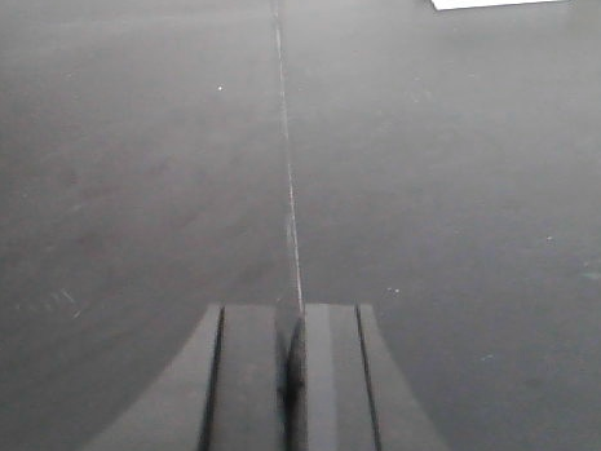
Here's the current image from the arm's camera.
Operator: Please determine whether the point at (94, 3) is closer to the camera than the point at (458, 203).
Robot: no
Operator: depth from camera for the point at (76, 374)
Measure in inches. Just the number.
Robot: 11.0
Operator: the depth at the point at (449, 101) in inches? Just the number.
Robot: 18.0
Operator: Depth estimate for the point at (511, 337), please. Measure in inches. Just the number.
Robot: 11.3
